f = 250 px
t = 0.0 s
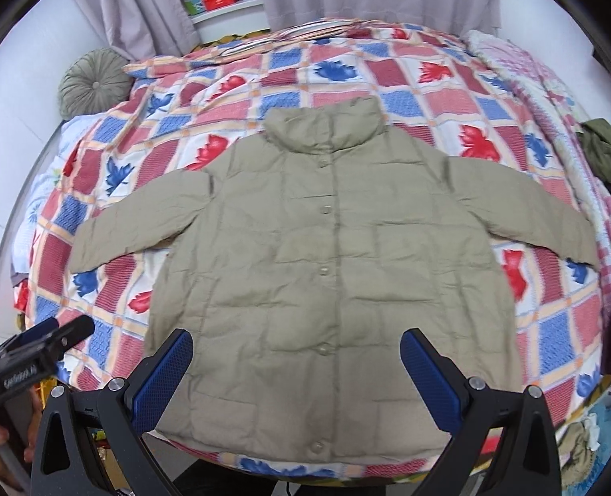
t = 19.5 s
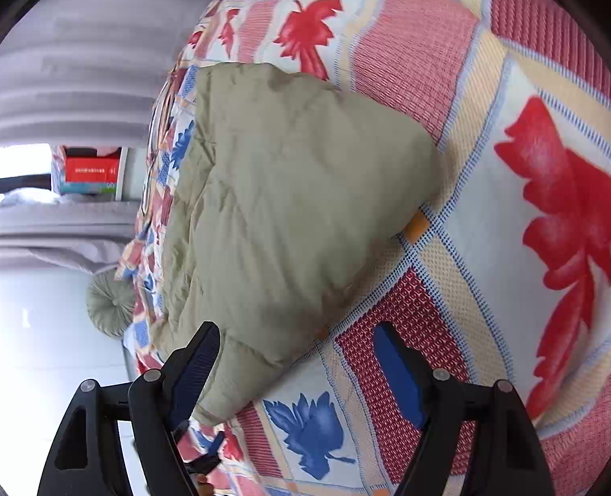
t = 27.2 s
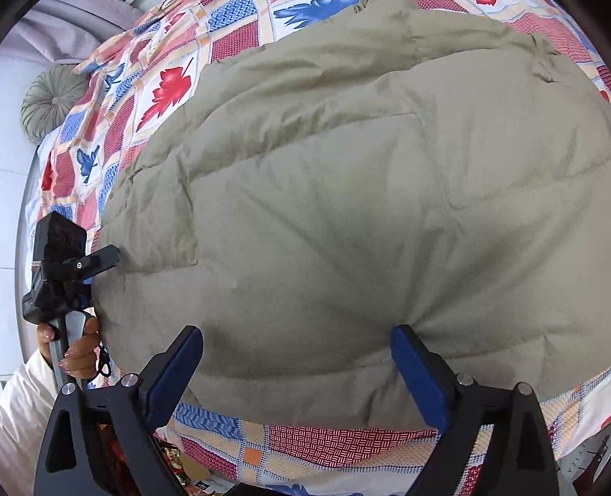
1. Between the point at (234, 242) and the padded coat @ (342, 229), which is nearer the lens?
The padded coat @ (342, 229).
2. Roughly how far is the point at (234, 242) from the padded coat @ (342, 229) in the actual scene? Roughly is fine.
6 cm.
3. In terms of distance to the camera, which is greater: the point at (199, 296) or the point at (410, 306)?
The point at (199, 296).
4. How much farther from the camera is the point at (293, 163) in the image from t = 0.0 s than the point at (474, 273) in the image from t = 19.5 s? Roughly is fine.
32 cm.
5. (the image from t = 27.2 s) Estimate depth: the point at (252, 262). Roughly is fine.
12 cm.
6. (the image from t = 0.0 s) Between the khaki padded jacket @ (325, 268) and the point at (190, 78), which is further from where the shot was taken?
The point at (190, 78).
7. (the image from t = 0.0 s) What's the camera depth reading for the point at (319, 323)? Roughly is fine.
29 cm.
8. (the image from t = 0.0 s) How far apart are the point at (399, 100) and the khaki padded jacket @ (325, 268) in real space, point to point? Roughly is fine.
47 cm.
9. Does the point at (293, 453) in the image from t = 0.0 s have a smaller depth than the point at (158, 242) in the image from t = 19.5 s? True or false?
True.
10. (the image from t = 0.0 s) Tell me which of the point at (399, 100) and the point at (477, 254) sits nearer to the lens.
The point at (477, 254).
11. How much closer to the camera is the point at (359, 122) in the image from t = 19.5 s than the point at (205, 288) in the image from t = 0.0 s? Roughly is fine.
24 cm.
